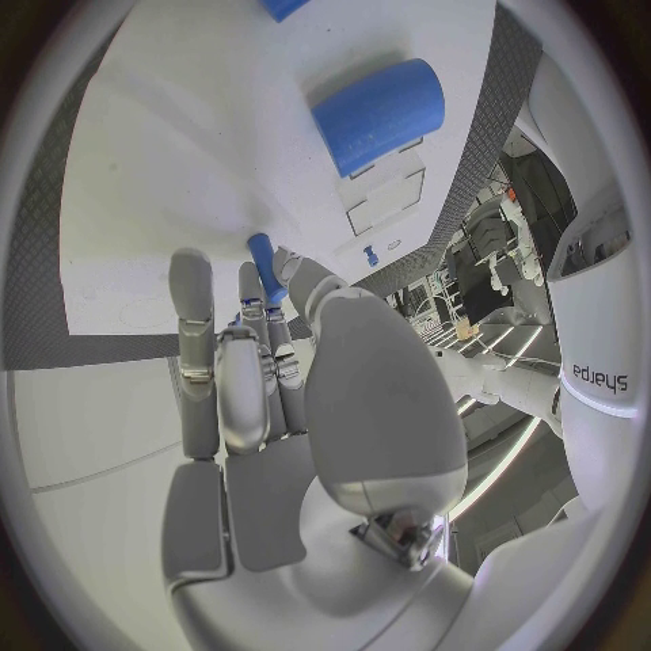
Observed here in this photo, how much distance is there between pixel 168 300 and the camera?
0.148 metres

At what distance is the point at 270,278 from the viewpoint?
0.125m

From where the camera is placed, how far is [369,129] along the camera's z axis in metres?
0.070

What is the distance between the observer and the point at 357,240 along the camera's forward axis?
205 mm

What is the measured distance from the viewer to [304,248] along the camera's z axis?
18.0cm

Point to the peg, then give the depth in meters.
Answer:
(266, 269), 0.126 meters
